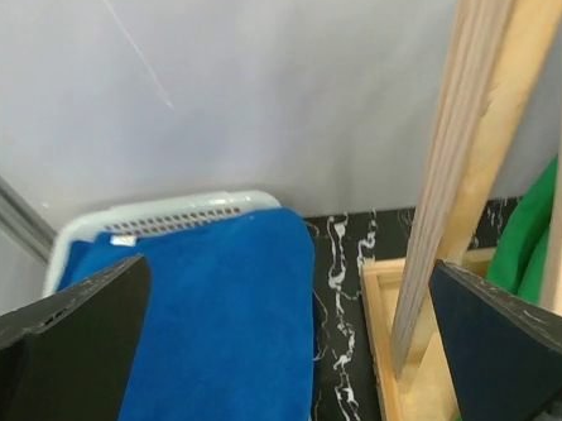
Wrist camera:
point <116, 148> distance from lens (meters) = 0.538
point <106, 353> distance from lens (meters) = 0.118
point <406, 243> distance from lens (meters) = 0.637
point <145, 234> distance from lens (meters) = 0.589
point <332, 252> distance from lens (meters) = 0.643
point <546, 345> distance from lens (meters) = 0.084
